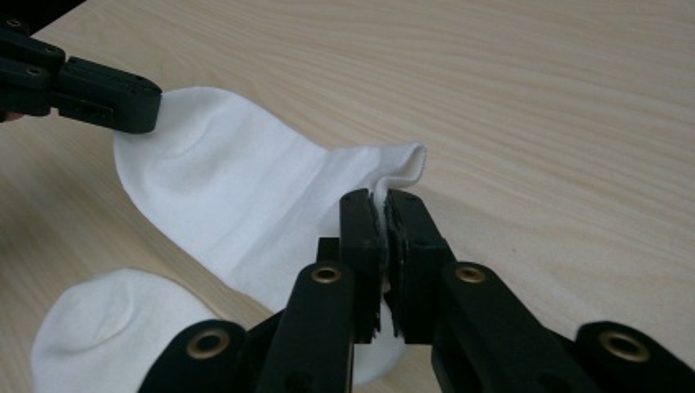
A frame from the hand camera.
<question>Distance from the spot at [18, 33] to the spot at [28, 333] (metres)? Just the number.</question>
<answer>0.151</answer>
<question>how far between the spot at [254, 164] and the spot at [235, 90]
I need it in metres. Just the number.</question>
<answer>0.105</answer>
<question>What depth does the camera see the spot at [254, 164] at (metres)? Just the number.</question>
<answer>0.182</answer>
